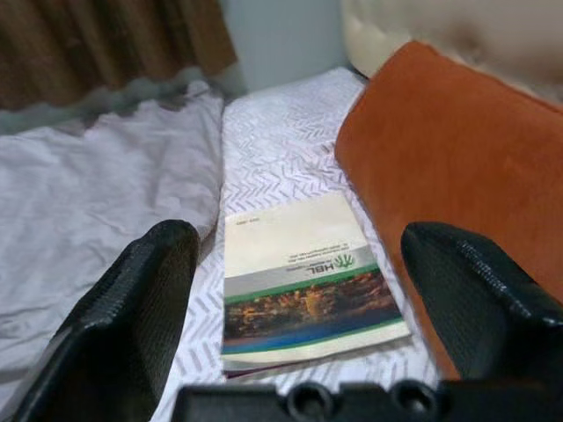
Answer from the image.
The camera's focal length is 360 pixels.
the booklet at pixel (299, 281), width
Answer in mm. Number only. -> 200
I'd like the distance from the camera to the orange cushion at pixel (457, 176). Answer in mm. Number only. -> 327
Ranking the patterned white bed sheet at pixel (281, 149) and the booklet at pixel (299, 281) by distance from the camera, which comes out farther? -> patterned white bed sheet
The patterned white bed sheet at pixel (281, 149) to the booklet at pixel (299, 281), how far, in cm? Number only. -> 38.3
